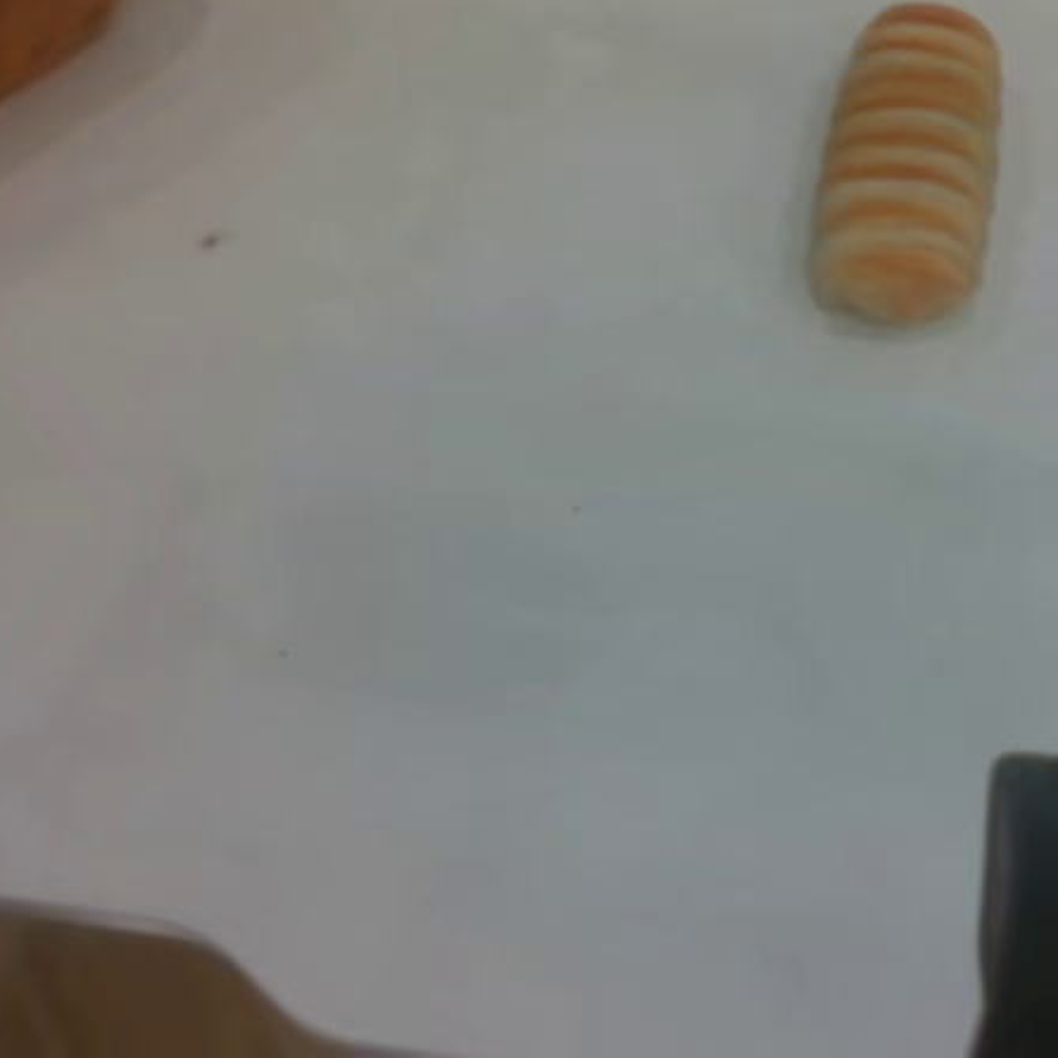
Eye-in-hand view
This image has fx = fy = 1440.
Query: What's the depth of the striped crust seen at [911, 155] in this frame? A rough figure will do.
Result: 21 inches.
Query: width check, the striped crust seen at [911, 155] vs 1 inch: is it wider
Result: Yes.
